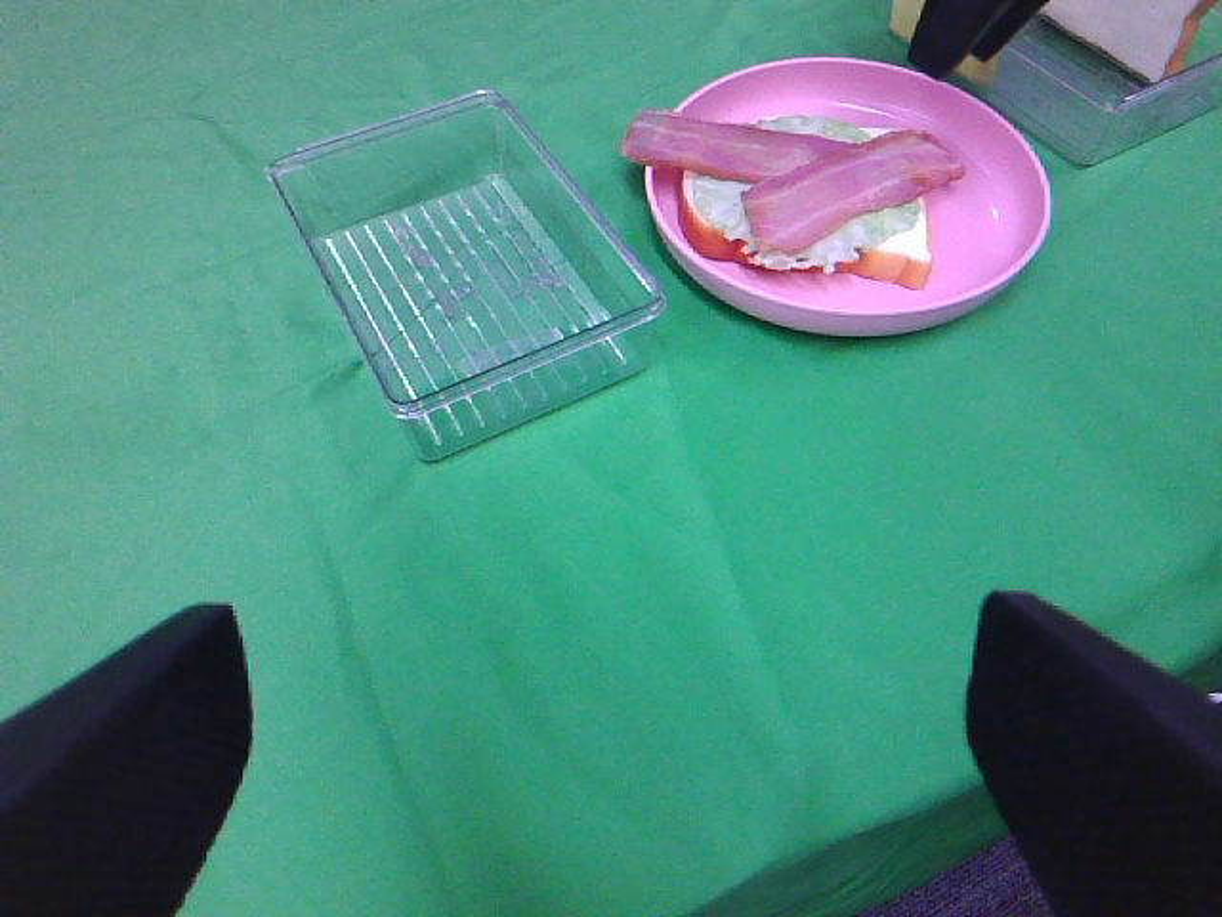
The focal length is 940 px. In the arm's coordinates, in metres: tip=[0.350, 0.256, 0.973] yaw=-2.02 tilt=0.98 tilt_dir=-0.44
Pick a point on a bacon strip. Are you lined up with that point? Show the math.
Bacon strip: pixel (795, 209)
Where the gripper would land if lowered straight down: below the image
Offset right in the image: about 0.096 m
Offset up in the image: about 0.317 m
Image right, in the arm's axes = (cos(yaw), sin(yaw)) = (cos(-2.02), sin(-2.02)) = (-0.434, -0.901)
Image up, in the arm's axes = (-sin(yaw), cos(yaw)) = (0.901, -0.434)
Move = offset right * image right + offset up * image up = 0.096 * (-0.434, -0.901) + 0.317 * (0.901, -0.434) = (0.244, -0.224) m
New position = tip + move = (0.350, 0.256) + (0.244, -0.224) = (0.594, 0.032) m
Length of the move = sqrt(0.244^2 + (-0.224)^2) = 0.331 m
Lined up (within 0.02 m)? 0.331 >= 0.02, so no
